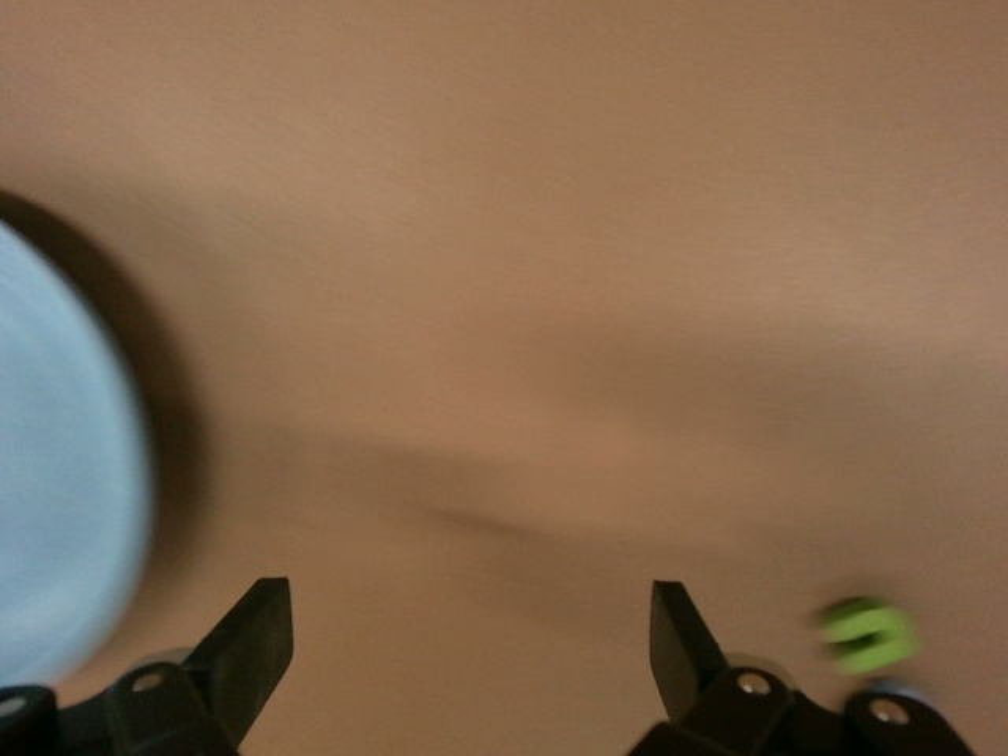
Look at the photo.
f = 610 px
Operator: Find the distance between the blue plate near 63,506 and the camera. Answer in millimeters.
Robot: 228 mm
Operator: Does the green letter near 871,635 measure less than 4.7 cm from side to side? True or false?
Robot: true
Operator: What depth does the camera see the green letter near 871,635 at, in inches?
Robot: 8.9 in
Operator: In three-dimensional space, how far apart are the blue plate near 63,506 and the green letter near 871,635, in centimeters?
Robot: 30.7 cm
